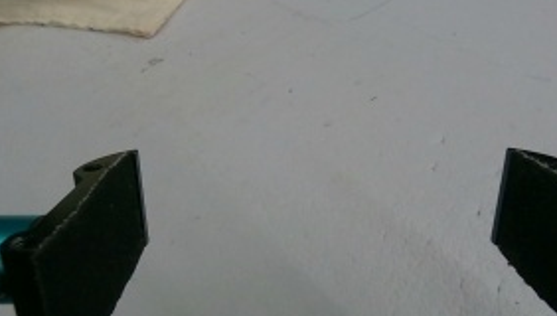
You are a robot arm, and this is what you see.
**Estimate the distance from the camera to pixel <135, 208>.**
Close to 97 mm.

**How far off is pixel <445, 214> from whoever took this picture?**
It's about 178 mm away.

**i need the depth for pixel <478, 224>**
Approximately 175 mm.

